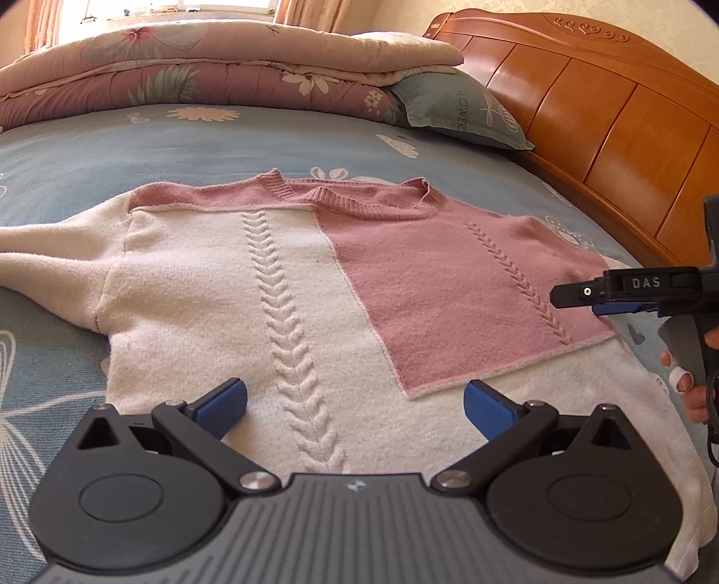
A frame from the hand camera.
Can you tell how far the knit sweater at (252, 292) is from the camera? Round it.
I'd estimate 20 centimetres.
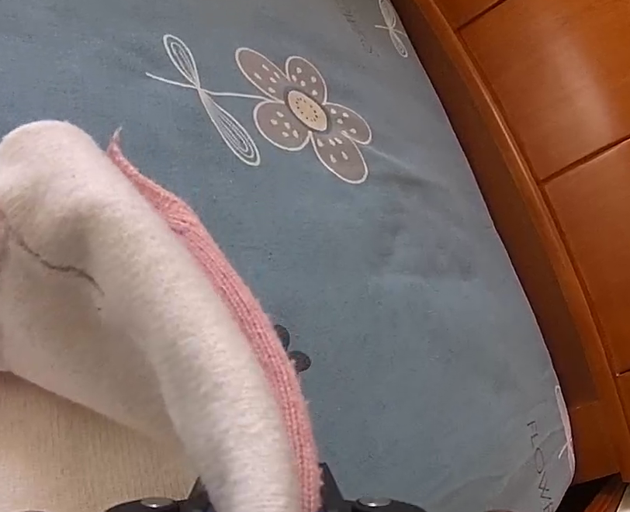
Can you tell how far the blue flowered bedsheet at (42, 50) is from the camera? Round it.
I'd estimate 33 centimetres.
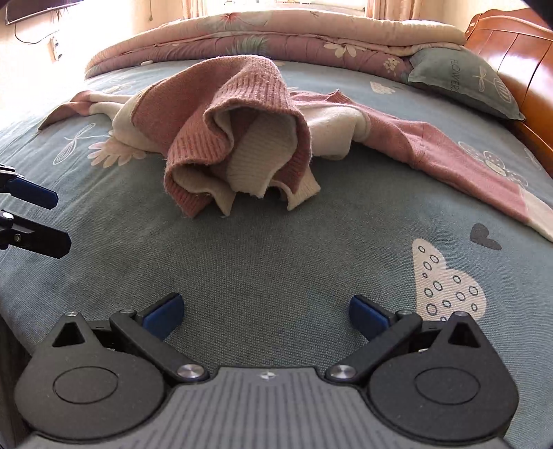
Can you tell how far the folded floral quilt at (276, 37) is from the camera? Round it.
I'd estimate 74 centimetres.
